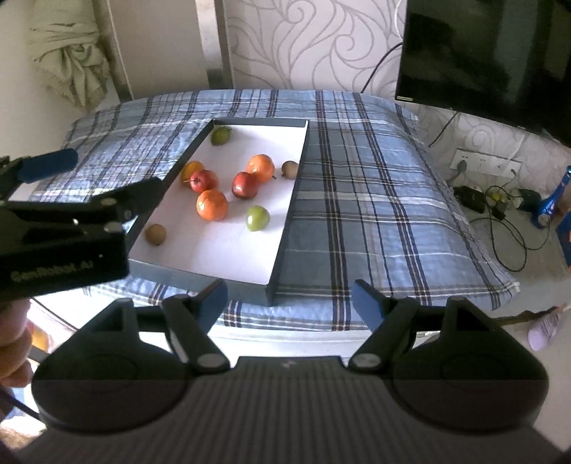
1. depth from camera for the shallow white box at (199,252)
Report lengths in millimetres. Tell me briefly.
From the lens, the shallow white box at (199,252) is about 288 millimetres away.
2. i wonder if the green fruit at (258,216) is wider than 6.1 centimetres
Nope
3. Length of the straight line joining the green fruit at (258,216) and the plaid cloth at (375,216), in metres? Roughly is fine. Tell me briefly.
The distance from the green fruit at (258,216) to the plaid cloth at (375,216) is 0.14 metres.
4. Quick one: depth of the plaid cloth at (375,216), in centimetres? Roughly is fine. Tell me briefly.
In this image, the depth of the plaid cloth at (375,216) is roughly 31 centimetres.
